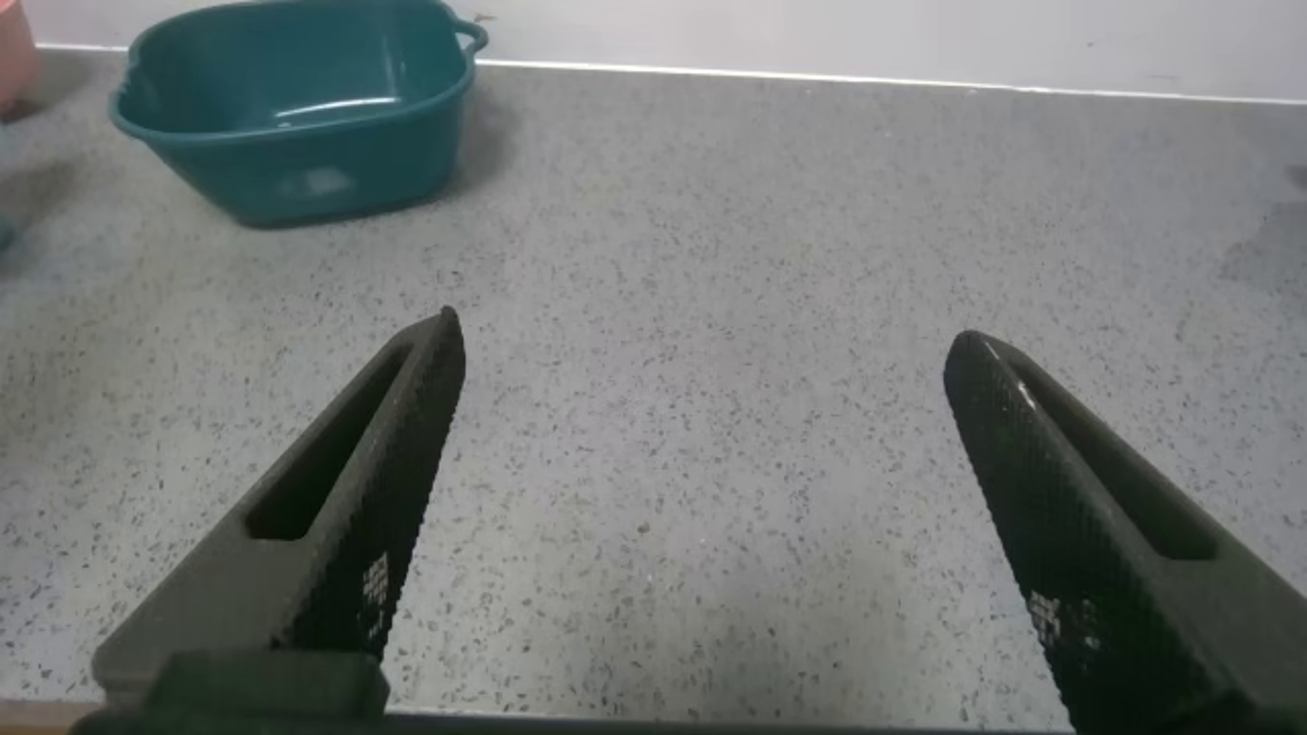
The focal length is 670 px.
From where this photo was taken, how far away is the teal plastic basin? about 0.514 m
